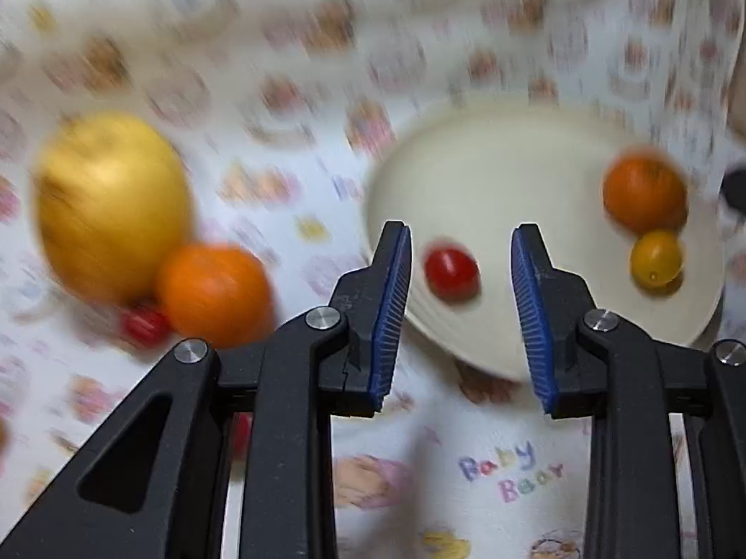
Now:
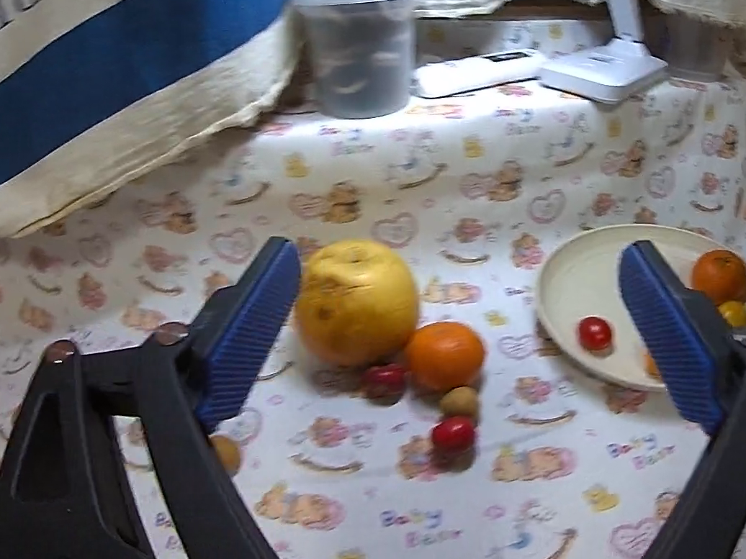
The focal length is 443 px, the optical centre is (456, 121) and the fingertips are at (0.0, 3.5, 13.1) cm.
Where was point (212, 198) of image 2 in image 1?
out of view
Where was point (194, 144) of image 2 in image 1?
out of view
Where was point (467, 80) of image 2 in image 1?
out of view
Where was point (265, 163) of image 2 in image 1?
[9, 19]
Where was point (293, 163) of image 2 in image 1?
[40, 15]
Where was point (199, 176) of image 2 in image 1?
out of view
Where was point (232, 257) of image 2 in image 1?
out of view
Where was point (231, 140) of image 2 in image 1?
out of view
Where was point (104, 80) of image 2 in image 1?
out of view
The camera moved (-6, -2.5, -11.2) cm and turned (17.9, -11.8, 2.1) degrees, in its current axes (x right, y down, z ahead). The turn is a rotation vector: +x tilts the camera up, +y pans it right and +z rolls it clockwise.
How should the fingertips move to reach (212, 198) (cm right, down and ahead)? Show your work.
Same point in image 1: out of view, so can't triangulate
Depth: about 28.9 cm
Right of the camera: about -18.0 cm
Down from the camera: about 5.7 cm
Offset = (right, down, depth) - fingertips = (-18.0, 5.7, 28.9) - (0.0, 3.5, 13.1) = (-18.0, 2.2, 15.8) cm
Would closing now pinch that exact spot? no
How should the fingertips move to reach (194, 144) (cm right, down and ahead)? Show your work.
Same point in image 1: out of view, so can't triangulate
Depth: about 25.0 cm
Right of the camera: about -16.9 cm
Down from the camera: about 1.5 cm
Offset = (right, down, depth) - fingertips = (-16.9, 1.5, 25.0) - (0.0, 3.5, 13.1) = (-16.9, -2.0, 11.9) cm
Would closing now pinch that exact spot? no
